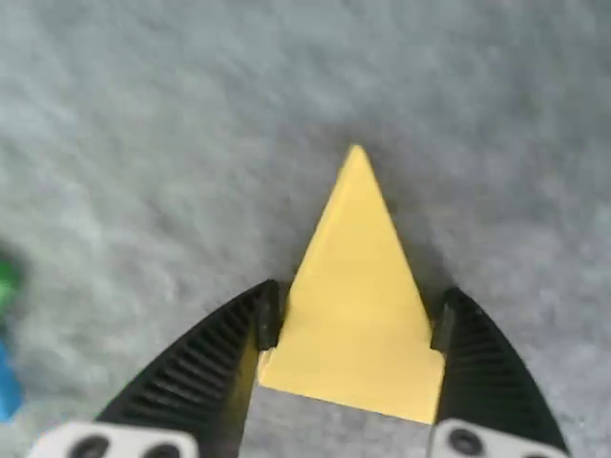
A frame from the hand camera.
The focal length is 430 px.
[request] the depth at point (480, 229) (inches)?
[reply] 4.1
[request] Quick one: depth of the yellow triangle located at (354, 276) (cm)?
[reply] 10.6
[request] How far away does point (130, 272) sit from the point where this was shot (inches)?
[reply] 4.7
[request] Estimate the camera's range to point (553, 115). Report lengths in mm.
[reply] 90
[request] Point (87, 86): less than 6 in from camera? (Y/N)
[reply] Y
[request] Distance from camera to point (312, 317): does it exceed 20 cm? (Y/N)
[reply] N
